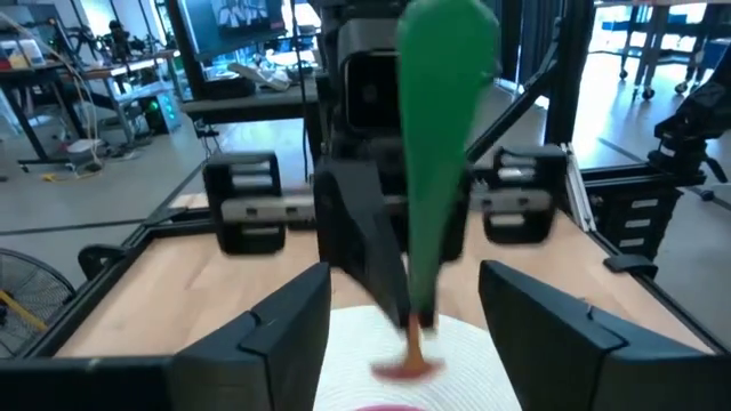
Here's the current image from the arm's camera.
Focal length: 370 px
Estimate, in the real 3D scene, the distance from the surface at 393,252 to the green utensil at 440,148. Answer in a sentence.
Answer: A straight line from the surface at 393,252 to the green utensil at 440,148 would be 6.8 centimeters long.
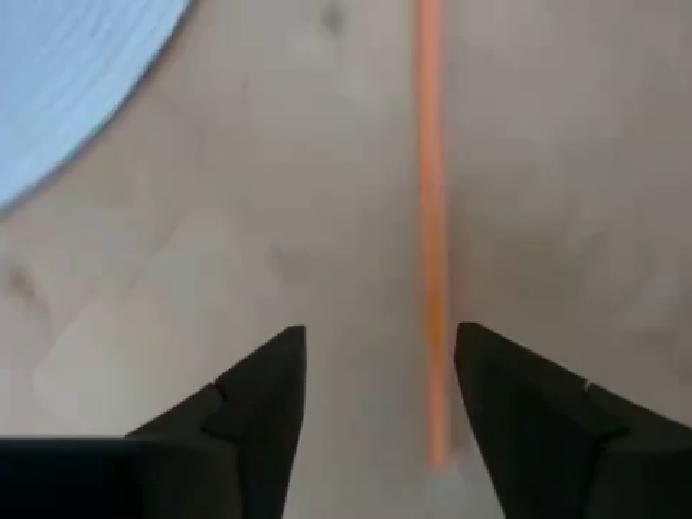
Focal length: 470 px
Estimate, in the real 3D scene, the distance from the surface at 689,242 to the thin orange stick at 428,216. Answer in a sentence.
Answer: A straight line from the surface at 689,242 to the thin orange stick at 428,216 would be 5.9 centimeters long.
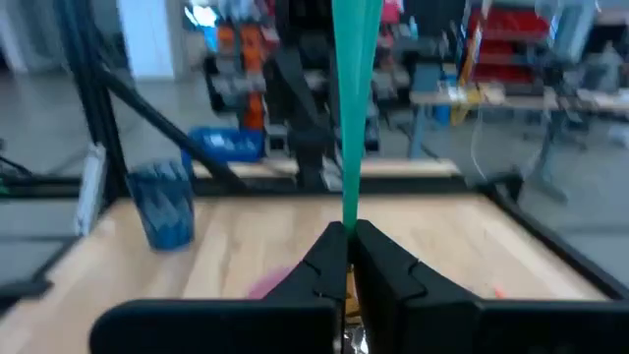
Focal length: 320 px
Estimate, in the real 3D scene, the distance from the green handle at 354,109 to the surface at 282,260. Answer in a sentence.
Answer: A straight line from the green handle at 354,109 to the surface at 282,260 would be 39.1 centimeters long.
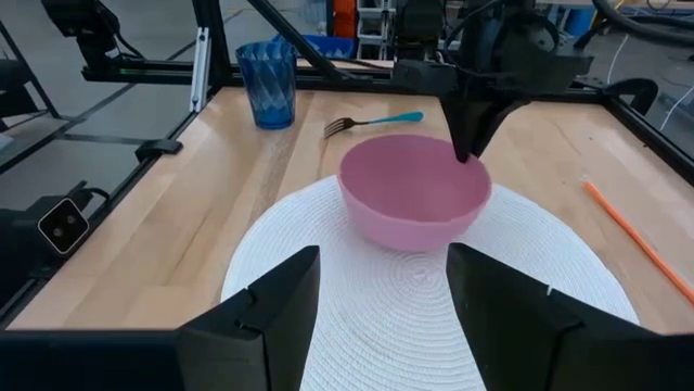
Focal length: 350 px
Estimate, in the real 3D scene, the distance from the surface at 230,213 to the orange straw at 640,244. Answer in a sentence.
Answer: A straight line from the surface at 230,213 to the orange straw at 640,244 would be 45.2 centimeters long.
